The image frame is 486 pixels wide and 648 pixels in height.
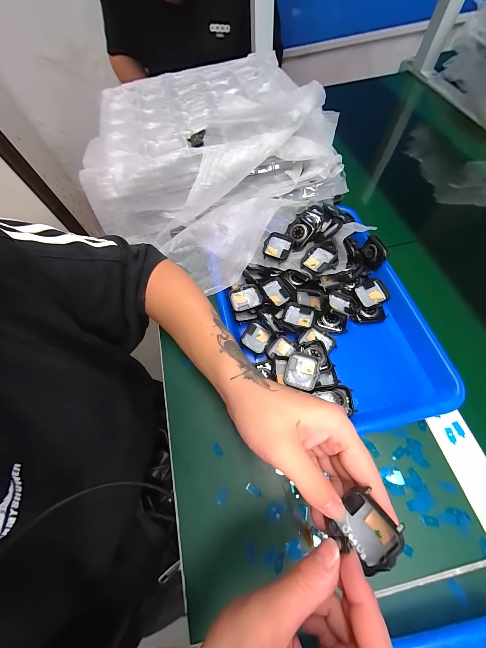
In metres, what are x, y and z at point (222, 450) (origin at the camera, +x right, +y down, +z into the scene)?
(-0.025, 0.154, 0.293)

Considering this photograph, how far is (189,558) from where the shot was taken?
24.5 centimetres

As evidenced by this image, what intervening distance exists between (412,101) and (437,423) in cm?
82.2

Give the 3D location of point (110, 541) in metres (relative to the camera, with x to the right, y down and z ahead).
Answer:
(-0.163, 0.267, 0.297)

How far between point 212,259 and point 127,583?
1.412ft

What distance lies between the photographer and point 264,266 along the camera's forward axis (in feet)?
1.16

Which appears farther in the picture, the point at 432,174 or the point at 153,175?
the point at 432,174

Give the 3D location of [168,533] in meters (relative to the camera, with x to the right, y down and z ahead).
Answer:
(-0.098, 0.275, 0.317)

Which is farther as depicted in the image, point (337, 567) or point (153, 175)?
point (153, 175)

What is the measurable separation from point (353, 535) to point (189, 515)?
177mm

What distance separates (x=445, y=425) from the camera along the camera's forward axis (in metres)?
0.28

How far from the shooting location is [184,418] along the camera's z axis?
304 millimetres

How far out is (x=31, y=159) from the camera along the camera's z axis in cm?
97.7

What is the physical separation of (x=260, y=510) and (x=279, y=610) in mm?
132

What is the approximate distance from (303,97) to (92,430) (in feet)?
1.60

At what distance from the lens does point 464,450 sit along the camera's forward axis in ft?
0.87

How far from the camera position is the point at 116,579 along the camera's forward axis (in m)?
0.29

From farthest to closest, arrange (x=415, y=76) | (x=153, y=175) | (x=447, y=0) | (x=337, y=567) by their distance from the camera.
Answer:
1. (x=415, y=76)
2. (x=447, y=0)
3. (x=153, y=175)
4. (x=337, y=567)

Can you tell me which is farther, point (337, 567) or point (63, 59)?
point (63, 59)

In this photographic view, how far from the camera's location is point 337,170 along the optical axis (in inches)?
14.33

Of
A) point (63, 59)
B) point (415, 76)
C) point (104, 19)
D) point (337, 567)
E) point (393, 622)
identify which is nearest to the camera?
point (337, 567)

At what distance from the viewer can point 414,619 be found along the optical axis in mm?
216

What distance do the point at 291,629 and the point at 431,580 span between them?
0.19 metres
